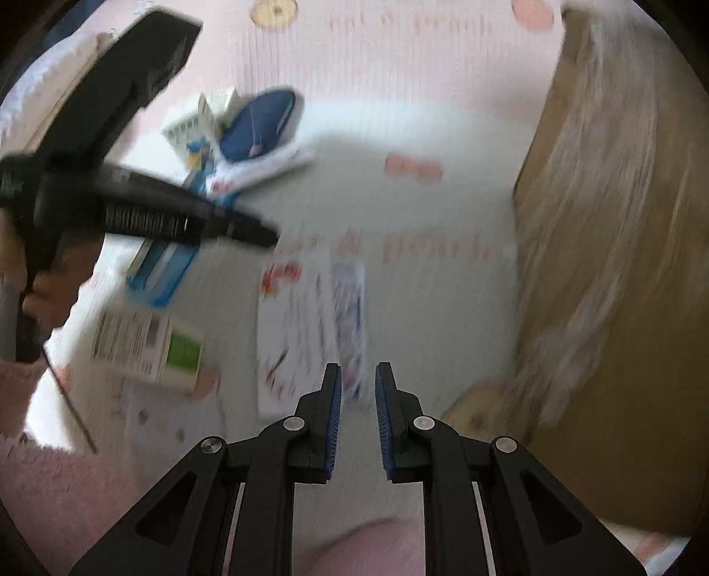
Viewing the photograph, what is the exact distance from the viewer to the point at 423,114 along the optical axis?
26.2 cm

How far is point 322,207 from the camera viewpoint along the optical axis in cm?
20.9

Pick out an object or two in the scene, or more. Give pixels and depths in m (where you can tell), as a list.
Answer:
- box [620,266]
- carton [146,345]: 0.135 m

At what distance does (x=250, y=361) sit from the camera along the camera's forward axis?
164mm

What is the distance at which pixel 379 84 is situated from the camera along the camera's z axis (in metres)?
0.282

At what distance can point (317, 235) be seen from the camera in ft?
0.648

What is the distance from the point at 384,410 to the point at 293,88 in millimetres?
417

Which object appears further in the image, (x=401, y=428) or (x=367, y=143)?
(x=367, y=143)

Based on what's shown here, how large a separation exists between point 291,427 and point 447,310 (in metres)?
0.124

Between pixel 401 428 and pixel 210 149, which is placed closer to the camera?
pixel 401 428

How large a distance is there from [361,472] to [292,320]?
0.341 feet

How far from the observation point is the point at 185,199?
97mm

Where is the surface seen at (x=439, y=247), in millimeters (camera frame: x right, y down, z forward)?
(60, -36, 183)

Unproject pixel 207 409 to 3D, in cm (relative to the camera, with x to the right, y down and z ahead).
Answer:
(-10.1, 7.5, 15.5)

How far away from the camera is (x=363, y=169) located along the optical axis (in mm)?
225

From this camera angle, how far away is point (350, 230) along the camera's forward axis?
0.645 feet

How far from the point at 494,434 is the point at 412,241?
139 mm

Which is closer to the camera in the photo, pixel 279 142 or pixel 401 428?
pixel 401 428
